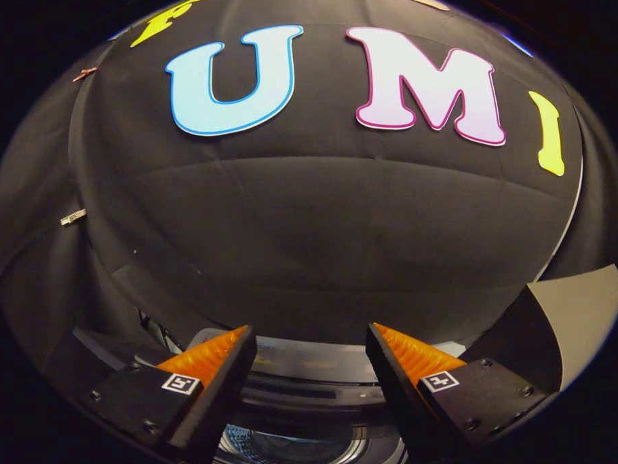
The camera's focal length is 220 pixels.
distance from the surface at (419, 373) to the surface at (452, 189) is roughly 0.43 m
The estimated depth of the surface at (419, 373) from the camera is 0.07 m.
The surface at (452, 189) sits 0.38 m from the camera.
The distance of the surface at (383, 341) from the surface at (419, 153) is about 0.38 m.
